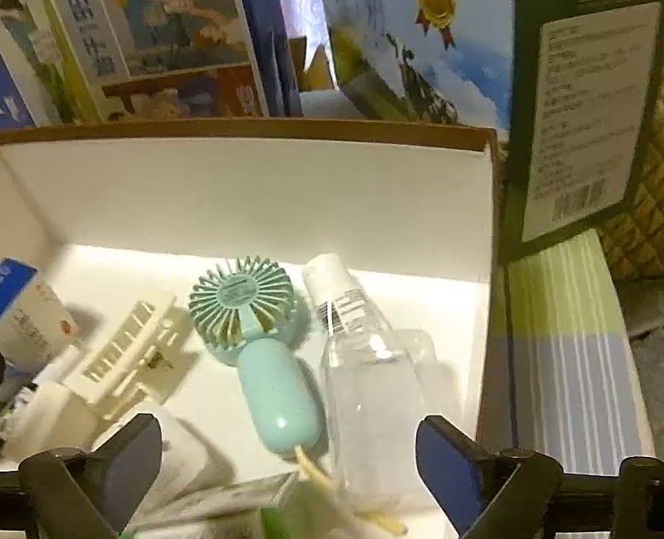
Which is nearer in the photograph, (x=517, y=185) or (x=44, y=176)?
(x=517, y=185)

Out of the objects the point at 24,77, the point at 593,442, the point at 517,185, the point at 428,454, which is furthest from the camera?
the point at 24,77

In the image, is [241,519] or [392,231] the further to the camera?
[392,231]

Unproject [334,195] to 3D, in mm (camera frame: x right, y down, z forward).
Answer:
(2, -42, 328)

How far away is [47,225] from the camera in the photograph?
1.363ft

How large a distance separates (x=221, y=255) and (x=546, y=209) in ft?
0.716

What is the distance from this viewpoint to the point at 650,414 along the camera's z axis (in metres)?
0.437

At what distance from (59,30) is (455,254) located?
294 mm

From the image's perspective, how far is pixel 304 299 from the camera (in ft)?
1.193

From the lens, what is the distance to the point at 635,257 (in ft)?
1.802

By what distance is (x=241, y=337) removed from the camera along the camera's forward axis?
31.9 cm

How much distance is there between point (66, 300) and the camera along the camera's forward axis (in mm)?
389

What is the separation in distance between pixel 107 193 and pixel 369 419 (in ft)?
0.754

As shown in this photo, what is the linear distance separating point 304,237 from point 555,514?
0.947 ft

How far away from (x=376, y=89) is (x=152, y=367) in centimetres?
27.5

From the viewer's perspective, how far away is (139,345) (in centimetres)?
32.3

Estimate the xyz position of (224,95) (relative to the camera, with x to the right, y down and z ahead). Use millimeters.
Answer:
(-70, -116, 366)

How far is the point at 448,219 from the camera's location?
12.62 inches

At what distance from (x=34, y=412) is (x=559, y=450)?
0.287 metres

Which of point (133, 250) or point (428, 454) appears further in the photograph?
point (133, 250)

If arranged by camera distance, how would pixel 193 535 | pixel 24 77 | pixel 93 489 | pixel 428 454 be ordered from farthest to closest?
1. pixel 24 77
2. pixel 193 535
3. pixel 428 454
4. pixel 93 489

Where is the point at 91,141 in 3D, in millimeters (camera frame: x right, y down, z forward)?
(-151, -82, 336)

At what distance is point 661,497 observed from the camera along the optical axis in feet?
0.242
